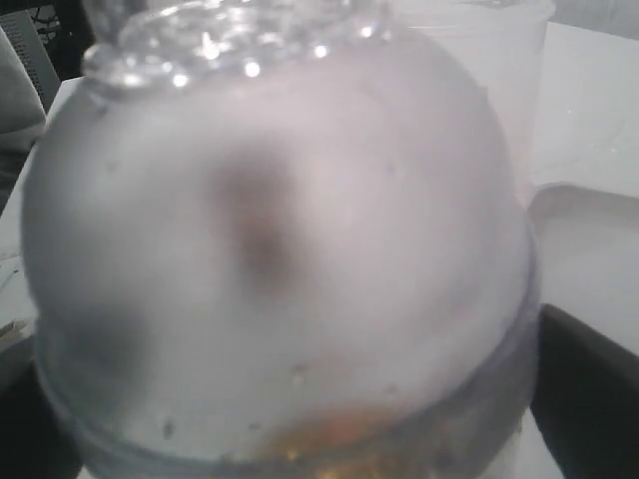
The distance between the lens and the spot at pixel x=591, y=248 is 12 in.
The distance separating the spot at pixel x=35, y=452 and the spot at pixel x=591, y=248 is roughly 12 in.
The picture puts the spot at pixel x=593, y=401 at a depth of 3 in.
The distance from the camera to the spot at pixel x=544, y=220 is 13 in.
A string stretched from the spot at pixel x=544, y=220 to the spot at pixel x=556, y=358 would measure 10 in.
